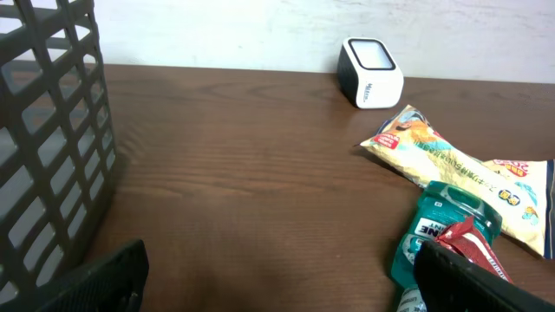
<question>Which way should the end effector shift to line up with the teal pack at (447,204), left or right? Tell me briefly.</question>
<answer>The teal pack at (447,204) lies to the gripper's right.</answer>
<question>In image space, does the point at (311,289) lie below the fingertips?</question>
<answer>Yes.</answer>
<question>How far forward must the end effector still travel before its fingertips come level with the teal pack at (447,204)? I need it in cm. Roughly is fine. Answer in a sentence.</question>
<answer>The fingertips would come level with the teal pack at (447,204) after a forward move of 16 centimeters.</answer>
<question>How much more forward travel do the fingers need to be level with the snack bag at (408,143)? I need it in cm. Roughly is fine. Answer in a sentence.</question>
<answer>Along the gripper's pointing direction, the snack bag at (408,143) lies ahead of the fingertips by 24 centimeters.</answer>
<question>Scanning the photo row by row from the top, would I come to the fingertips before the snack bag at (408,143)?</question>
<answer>No.</answer>
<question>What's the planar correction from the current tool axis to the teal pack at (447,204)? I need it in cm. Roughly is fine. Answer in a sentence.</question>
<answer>It's 17 centimeters to the right and 9 centimeters down in the gripper's frame.</answer>
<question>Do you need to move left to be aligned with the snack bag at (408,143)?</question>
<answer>no</answer>
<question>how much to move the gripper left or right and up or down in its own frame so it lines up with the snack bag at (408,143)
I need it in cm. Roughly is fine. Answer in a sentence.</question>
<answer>The gripper should go 16 centimeters to the right and 6 centimeters down.</answer>
